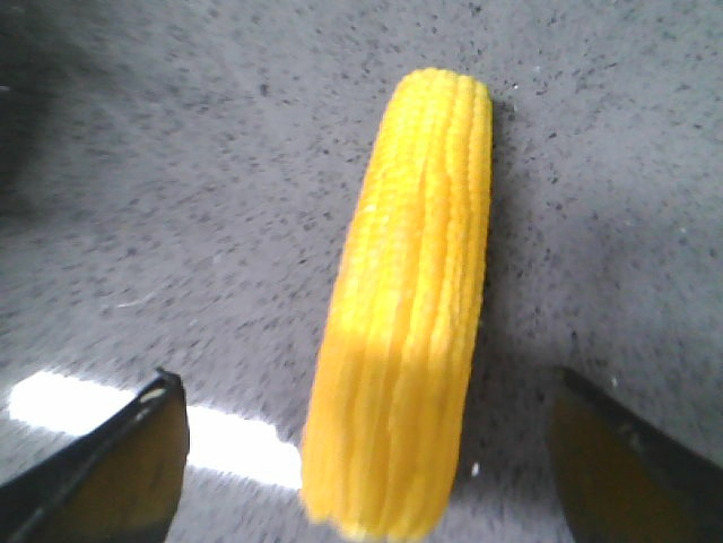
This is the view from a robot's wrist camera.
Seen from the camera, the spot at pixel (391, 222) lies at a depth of 17.9 cm.
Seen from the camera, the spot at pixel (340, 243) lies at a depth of 22.3 cm.
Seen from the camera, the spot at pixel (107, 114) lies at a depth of 24.3 cm.
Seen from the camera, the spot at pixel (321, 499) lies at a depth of 16.9 cm.
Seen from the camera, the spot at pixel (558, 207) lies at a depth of 22.1 cm.
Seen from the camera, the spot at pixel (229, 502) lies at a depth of 20.9 cm.
